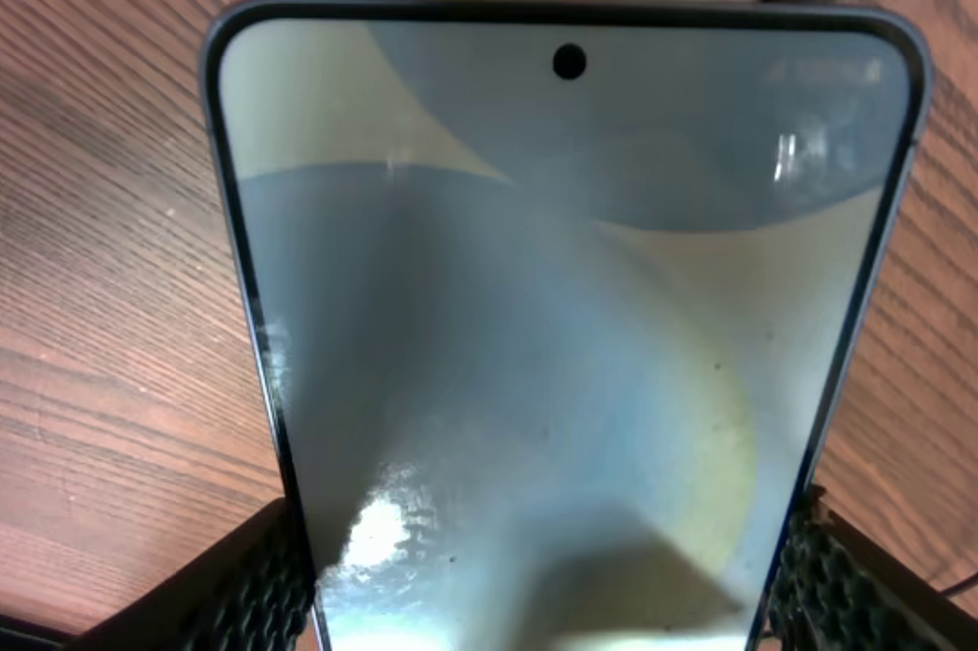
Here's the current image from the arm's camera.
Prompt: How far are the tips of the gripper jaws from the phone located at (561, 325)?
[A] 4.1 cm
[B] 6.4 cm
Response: [A] 4.1 cm

